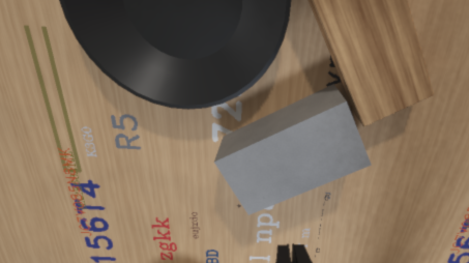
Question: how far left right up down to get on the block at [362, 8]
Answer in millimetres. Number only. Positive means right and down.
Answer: (54, -85)

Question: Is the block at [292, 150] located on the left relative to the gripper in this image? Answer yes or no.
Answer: No

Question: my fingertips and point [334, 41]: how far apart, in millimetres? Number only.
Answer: 145

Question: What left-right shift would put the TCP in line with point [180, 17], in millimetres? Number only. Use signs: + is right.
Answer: -65

